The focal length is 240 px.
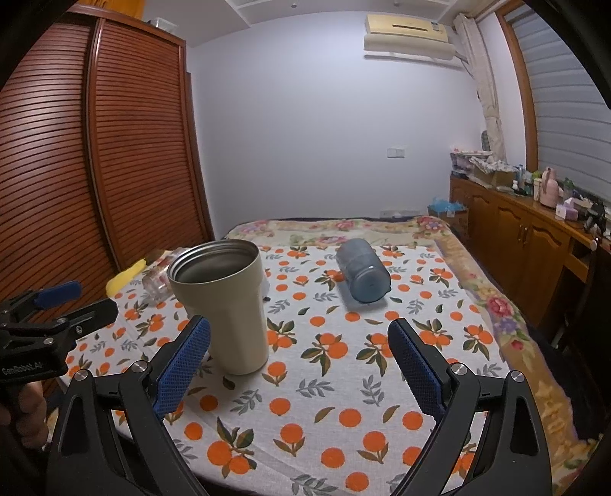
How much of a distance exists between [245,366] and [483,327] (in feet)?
1.021

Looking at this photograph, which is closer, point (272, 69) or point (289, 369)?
point (289, 369)

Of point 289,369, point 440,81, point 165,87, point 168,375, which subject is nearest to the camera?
point 168,375

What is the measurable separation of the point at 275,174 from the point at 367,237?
4.347ft

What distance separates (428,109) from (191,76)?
242.2 centimetres

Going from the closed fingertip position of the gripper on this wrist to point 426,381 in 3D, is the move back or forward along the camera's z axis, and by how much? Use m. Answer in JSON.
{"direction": "back", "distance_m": 0.061}

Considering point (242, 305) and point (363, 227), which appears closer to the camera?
point (242, 305)

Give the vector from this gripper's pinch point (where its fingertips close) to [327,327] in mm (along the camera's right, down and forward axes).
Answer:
(37, 61, 167)

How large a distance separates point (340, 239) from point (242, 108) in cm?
169.9

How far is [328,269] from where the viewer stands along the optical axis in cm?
43.4

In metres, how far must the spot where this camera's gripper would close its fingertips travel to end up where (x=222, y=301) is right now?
0.079

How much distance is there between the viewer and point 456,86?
1.465 metres

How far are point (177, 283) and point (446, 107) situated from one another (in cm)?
251.7

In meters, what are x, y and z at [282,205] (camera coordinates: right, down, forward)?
(-0.166, -0.473, 2.317)

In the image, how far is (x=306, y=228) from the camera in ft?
4.718

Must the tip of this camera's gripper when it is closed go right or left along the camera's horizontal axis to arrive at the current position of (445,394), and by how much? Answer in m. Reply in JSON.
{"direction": "right", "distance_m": 0.049}

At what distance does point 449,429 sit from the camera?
42 mm

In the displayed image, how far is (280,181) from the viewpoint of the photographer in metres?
2.219

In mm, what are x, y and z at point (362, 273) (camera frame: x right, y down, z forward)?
(87, 28, 311)

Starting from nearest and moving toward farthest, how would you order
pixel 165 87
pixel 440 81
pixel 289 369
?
pixel 289 369
pixel 165 87
pixel 440 81

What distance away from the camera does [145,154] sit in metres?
0.873

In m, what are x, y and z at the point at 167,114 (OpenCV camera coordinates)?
(-0.717, -0.754, 0.967)

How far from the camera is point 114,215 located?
721mm

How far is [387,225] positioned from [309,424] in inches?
53.42

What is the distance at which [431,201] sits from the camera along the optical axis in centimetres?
204.1

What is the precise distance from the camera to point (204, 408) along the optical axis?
0.621 ft

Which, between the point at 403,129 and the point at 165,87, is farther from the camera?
the point at 403,129
